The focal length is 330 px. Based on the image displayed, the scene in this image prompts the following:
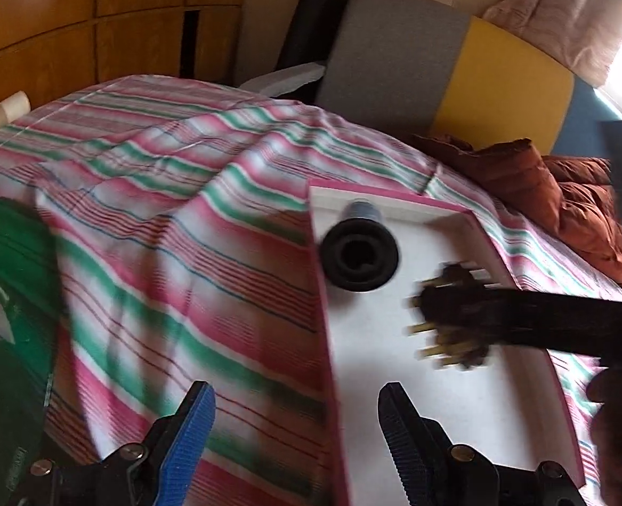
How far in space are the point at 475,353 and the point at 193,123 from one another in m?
0.410

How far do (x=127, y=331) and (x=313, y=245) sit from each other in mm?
140

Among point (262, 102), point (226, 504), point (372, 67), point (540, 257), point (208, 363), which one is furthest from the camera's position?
point (372, 67)

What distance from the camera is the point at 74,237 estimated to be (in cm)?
21.2

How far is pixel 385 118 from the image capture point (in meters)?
0.949

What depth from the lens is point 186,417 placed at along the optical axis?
84 mm

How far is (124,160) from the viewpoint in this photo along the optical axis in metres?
0.326

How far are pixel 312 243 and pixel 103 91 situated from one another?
0.599 meters

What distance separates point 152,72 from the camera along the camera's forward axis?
85.4 centimetres

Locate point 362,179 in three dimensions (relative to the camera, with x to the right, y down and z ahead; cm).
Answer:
(6.0, -8.8, 37.8)

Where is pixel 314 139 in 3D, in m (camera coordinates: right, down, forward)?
(0.005, -0.155, 0.428)

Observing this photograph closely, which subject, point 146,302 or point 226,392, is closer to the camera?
point 226,392

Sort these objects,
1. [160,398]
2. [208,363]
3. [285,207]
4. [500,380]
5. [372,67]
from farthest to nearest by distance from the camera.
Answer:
[372,67] → [285,207] → [500,380] → [208,363] → [160,398]

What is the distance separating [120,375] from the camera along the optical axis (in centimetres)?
15.9

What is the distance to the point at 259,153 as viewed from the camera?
361mm

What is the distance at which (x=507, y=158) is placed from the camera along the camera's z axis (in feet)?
1.343

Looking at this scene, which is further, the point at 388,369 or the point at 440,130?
the point at 440,130

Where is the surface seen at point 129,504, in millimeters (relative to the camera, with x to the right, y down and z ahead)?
(-39, 52, 46)

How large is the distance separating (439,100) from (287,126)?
65.8cm

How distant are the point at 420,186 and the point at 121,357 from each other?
1.229ft

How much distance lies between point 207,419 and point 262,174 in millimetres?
286

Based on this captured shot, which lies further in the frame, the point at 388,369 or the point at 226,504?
the point at 388,369

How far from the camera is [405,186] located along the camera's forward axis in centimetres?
38.7
